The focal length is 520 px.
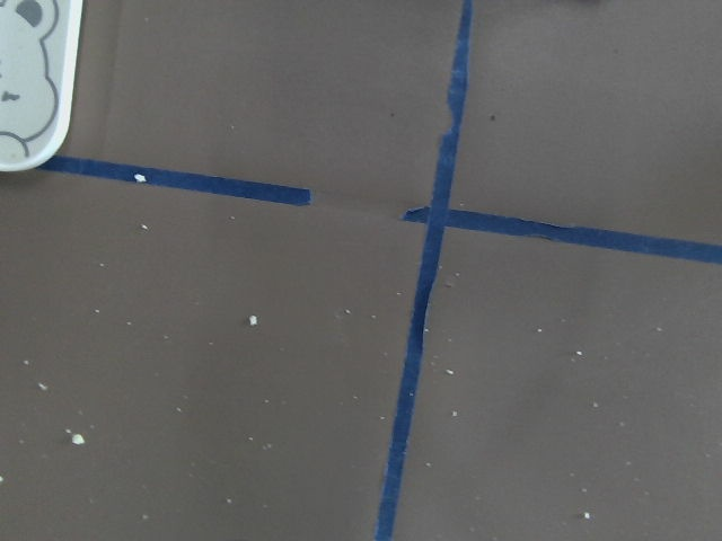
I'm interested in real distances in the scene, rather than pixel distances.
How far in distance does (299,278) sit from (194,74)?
131mm

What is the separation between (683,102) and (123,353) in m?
0.342

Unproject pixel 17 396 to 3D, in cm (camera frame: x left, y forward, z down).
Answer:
(20.8, 31.3, 7.7)

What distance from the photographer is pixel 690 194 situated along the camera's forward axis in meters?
0.278

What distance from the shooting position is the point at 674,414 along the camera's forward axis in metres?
0.283

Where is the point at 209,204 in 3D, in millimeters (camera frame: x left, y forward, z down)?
(88, 299, -37)

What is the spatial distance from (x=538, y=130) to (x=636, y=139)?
5.2cm

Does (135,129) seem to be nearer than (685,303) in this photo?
No

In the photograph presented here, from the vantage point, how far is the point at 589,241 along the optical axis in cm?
28.3

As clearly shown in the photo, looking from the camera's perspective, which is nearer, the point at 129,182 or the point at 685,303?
the point at 685,303

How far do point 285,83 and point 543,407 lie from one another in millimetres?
231

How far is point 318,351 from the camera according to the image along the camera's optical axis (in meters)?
0.297

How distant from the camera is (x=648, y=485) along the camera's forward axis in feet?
0.935

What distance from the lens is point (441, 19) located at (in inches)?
11.24

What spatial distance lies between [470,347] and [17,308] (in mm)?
268

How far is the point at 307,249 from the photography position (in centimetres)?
29.6

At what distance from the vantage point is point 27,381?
31.2 cm

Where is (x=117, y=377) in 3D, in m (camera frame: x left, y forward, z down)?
(0.144, 0.307, 0.064)

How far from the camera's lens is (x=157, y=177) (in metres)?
0.301

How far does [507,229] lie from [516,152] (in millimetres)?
42
